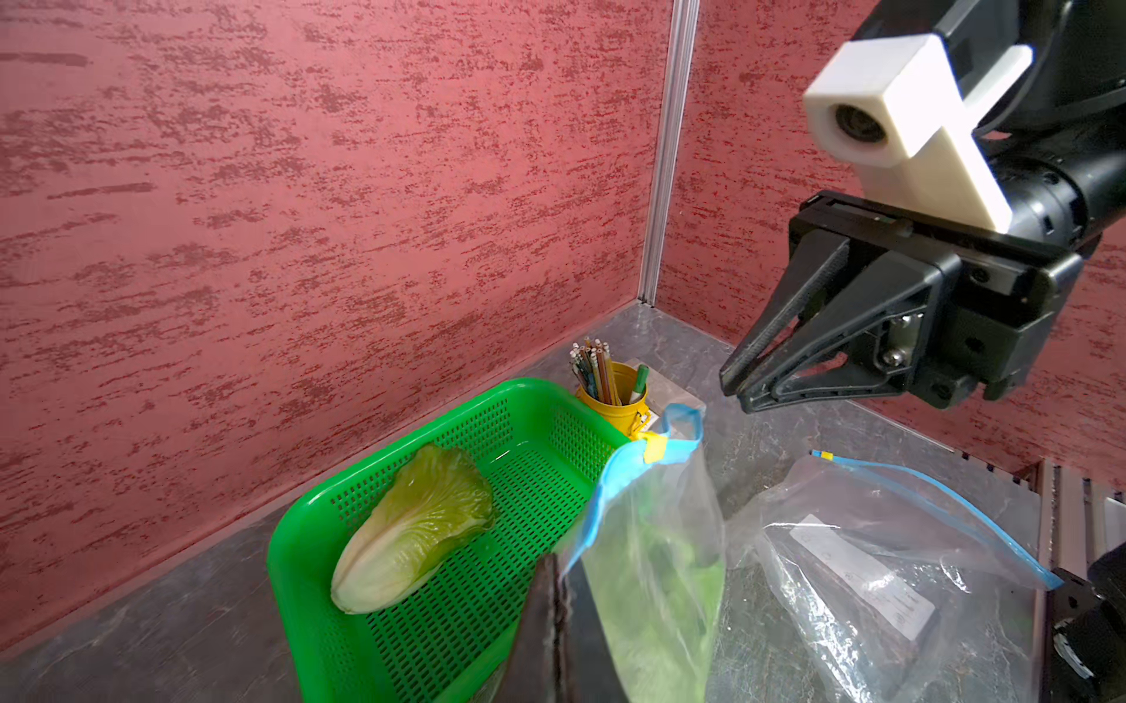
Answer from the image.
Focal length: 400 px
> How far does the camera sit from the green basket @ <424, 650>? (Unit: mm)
Around 400 millimetres.
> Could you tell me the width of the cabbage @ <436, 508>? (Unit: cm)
Around 9.3 centimetres.
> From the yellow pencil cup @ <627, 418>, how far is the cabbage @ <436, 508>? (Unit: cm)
Around 26.0 centimetres.
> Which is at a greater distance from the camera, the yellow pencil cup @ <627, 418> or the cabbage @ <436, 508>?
The yellow pencil cup.
